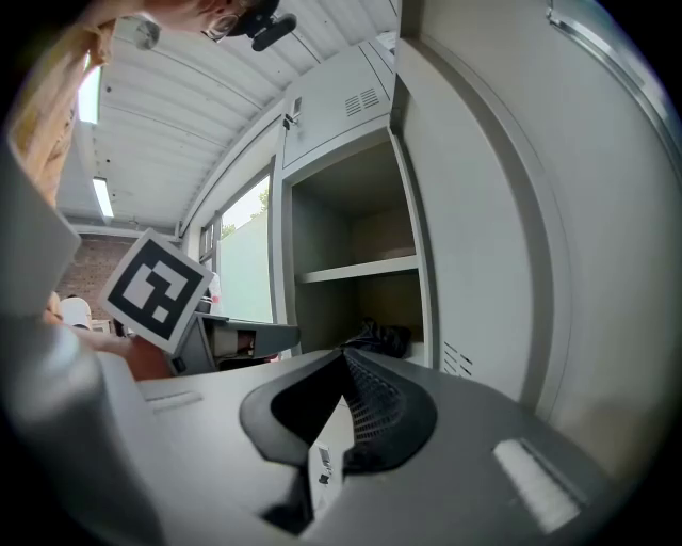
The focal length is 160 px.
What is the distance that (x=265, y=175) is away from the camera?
158.4 cm

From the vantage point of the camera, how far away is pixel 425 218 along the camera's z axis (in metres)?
0.179

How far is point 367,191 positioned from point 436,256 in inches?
12.48

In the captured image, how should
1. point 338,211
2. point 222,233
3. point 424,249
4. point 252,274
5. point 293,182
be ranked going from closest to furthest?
point 424,249 < point 293,182 < point 338,211 < point 252,274 < point 222,233

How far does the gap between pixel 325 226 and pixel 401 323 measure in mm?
438

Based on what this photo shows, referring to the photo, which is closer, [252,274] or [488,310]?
[488,310]

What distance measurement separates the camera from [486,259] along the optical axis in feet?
0.261

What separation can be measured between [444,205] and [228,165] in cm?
230.6

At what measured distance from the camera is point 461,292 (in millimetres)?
121

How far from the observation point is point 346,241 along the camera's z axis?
58.2 cm

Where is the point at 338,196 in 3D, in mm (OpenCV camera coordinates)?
(-13, -201, 423)

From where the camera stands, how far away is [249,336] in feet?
0.410

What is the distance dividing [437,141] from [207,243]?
3442 millimetres

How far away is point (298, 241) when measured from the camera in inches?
13.75

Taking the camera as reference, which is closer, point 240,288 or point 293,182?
point 293,182

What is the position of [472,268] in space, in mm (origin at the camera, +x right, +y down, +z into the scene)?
(94, -1, 99)

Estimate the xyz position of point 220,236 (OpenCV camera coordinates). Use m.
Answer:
(-1.942, -0.526, 2.158)

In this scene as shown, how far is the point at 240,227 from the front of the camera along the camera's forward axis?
1.774m

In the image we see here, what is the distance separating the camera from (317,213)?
416 millimetres

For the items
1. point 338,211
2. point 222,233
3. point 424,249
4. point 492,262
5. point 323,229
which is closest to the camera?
point 492,262

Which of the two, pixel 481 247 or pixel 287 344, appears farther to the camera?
pixel 287 344

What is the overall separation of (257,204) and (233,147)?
0.683 m

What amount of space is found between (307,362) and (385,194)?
1.554 feet
